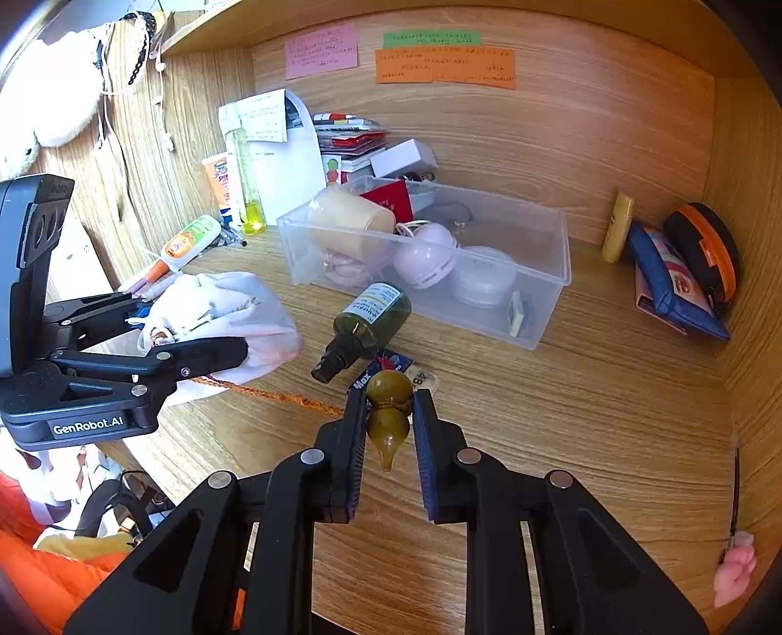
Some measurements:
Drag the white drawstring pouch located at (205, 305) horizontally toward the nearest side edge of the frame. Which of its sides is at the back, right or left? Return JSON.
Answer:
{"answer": "right"}
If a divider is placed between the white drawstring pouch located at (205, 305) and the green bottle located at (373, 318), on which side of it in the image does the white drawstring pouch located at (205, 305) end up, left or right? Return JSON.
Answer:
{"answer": "left"}
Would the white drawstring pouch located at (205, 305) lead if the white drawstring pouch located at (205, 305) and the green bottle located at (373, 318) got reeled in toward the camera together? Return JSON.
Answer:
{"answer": "yes"}
